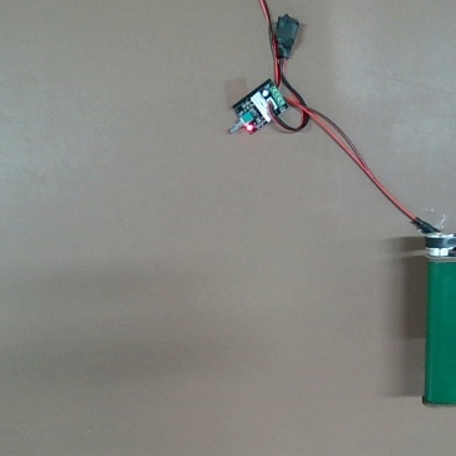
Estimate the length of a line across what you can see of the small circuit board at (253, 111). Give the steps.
True size ≈ 6.2 cm
Opposite edges: (230, 128), (279, 93)
Size in the image = √((279 - 230)² + (128 - 93)²) = 60 px
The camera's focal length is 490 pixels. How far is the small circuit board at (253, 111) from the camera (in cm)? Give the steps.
Depth = focal length · true size / size in the image = 490 · 6.2 / 60 = 50.6 cm
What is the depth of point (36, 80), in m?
0.518
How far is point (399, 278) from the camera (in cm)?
54.6
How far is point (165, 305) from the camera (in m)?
0.564
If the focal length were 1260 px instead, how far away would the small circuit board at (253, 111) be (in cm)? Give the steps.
Depth = focal length · true size / size in the image = 1260 · 6.2 / 60 = 130.2 cm
